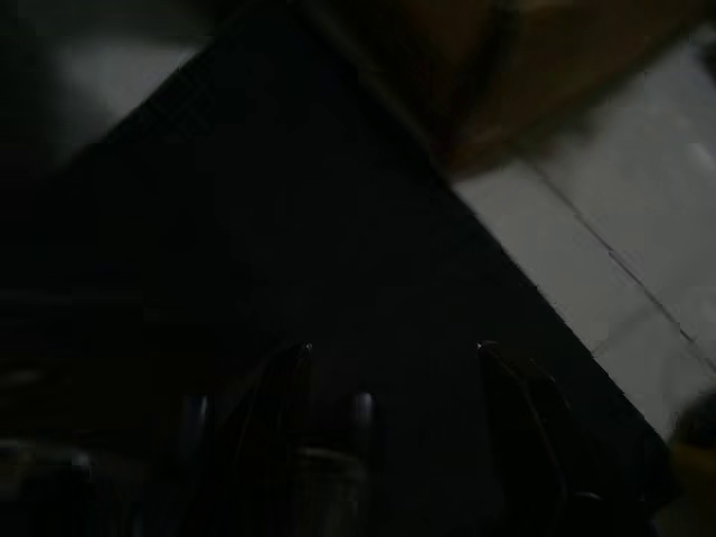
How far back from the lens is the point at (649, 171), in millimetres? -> 639 millimetres
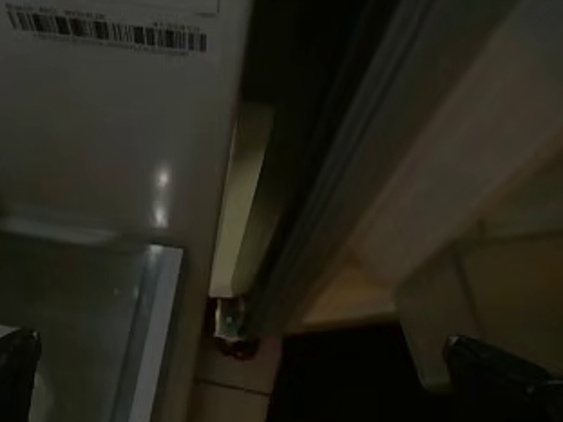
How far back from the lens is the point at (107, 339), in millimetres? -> 407 millimetres
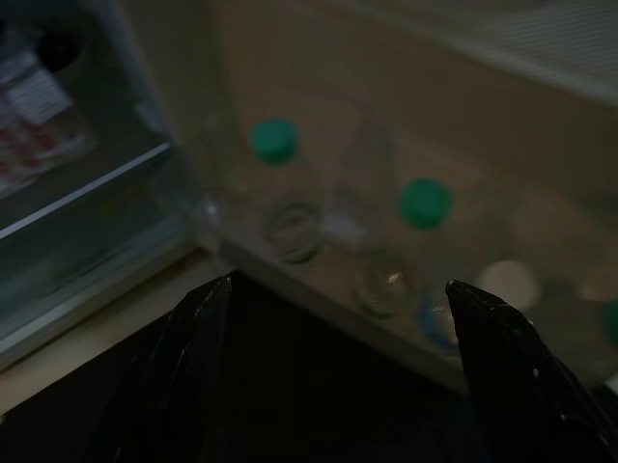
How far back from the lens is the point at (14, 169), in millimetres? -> 525 millimetres
